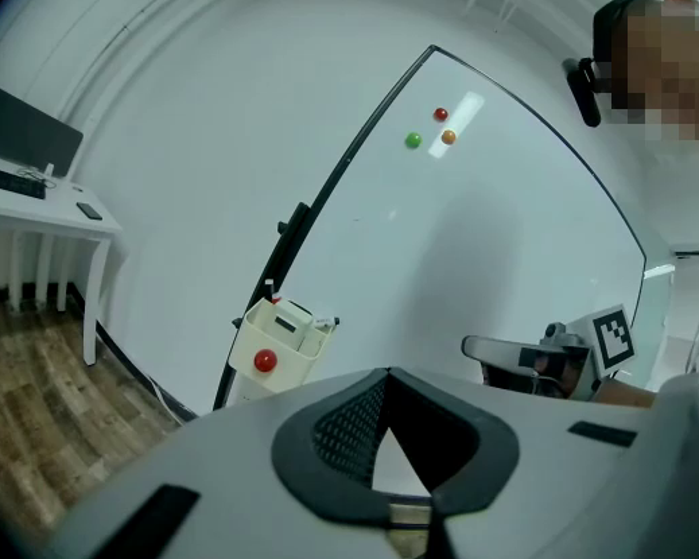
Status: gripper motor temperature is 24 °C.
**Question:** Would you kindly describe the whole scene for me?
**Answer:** A tilted, wide-angle view shows a white-walled room with a large whiteboard that has a few coloured round magnets and a cream holder on it. A white desk with a monitor and keyboard stands on the left, and a dark gripper fills the lower middle. On the right are a cube with a black-and-white square marker and a person whose face is pixelated.

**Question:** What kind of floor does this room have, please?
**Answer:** A wood-look plank floor.

**Question:** How far off is the point at 360,156 from whoever took this picture?
**Answer:** approx. 356 mm

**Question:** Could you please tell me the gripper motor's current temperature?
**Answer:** The gripper motor is at 24 °C.

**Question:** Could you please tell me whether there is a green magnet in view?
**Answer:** Yes, there is.

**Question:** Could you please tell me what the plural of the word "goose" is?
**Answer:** The plural of "goose" is "geese".

